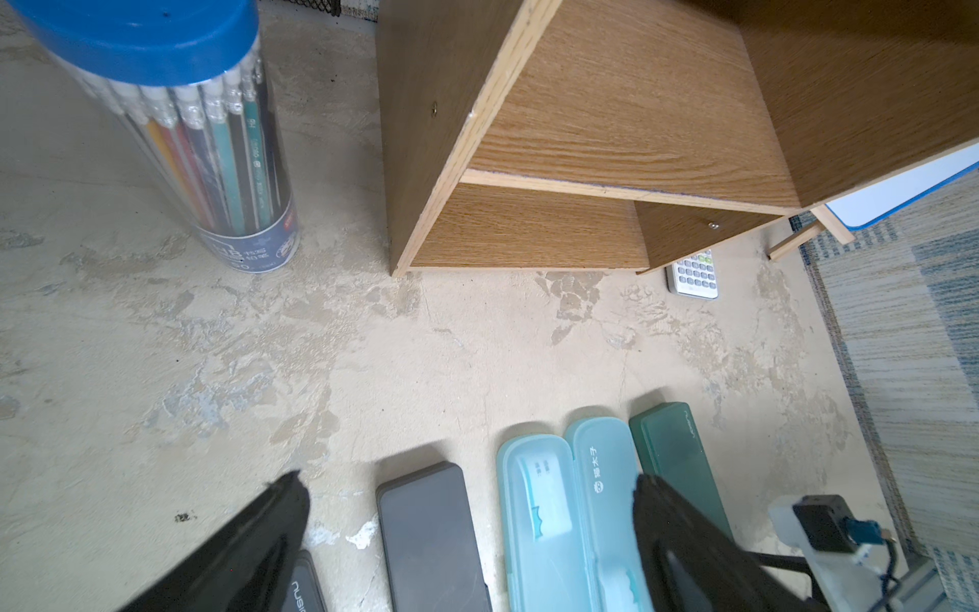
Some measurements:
To reach the green case located at x=664, y=430, the hand has to go right.
From the end effector fingertips to the teal case located at x=566, y=479 it is 0.261 meters.
In the gripper frame, the vertical correction needed to align with the blue lid located at x=168, y=43 is 0.106 meters up.
The side of the gripper that the blue lid located at x=168, y=43 is on is the left.
Counting only the direction the gripper points, the green case located at x=664, y=430 is ahead of the jaw tips by 0.203 meters.
